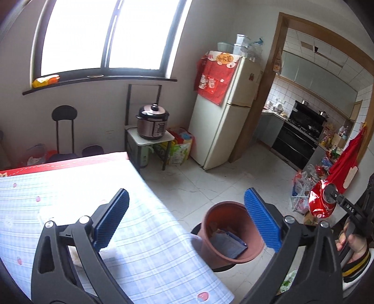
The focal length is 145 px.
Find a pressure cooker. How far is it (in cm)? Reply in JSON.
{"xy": [152, 121], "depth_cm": 114.2}
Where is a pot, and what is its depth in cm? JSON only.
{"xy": [224, 203], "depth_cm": 51.1}
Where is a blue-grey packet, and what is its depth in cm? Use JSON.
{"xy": [228, 243], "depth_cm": 45.4}
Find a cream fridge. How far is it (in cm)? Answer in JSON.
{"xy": [224, 126], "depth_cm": 145.4}
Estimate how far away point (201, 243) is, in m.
0.37
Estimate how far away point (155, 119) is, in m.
1.14
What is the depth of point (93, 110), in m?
1.07
